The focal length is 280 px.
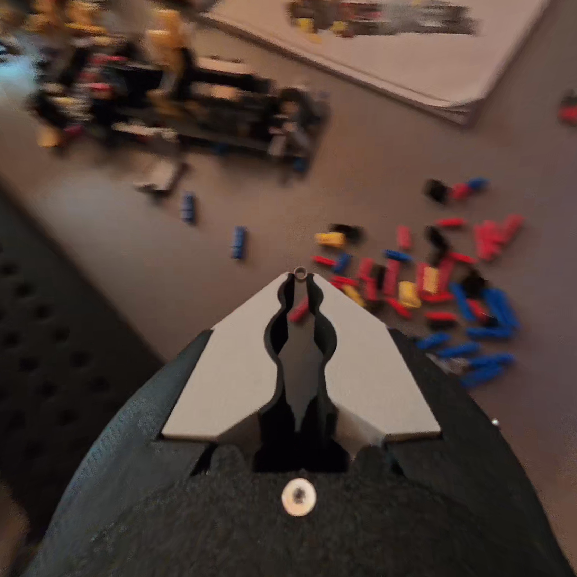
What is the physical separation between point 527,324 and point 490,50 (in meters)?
0.220

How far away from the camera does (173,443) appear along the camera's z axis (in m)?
0.062

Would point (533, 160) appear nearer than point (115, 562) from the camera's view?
No

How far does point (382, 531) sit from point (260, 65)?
31.5 centimetres

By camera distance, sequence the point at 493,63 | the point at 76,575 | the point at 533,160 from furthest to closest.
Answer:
the point at 493,63 > the point at 533,160 > the point at 76,575

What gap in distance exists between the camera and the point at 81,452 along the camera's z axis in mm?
151

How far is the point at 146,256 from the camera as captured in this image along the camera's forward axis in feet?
0.689

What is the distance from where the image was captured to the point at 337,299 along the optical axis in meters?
0.110

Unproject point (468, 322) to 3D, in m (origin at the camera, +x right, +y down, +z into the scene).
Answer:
(0.110, 0.021, 0.161)

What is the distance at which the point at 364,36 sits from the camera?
24.6 centimetres

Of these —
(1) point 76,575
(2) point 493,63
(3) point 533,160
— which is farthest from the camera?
(2) point 493,63

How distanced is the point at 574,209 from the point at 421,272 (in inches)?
4.35

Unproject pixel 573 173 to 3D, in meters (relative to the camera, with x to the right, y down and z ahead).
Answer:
(0.193, -0.077, 0.182)

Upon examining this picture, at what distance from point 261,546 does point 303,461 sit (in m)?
0.124

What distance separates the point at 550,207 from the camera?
17.7cm

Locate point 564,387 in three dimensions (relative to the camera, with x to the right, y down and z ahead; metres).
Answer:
(0.154, 0.056, 0.143)

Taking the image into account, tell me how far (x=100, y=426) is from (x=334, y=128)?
252 mm

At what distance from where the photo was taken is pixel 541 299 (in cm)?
16.0

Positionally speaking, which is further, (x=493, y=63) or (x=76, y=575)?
(x=493, y=63)

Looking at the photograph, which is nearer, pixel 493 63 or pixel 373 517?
pixel 373 517

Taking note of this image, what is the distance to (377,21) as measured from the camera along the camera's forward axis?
249mm

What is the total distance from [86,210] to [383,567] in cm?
27.6

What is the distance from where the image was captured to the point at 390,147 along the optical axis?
210mm
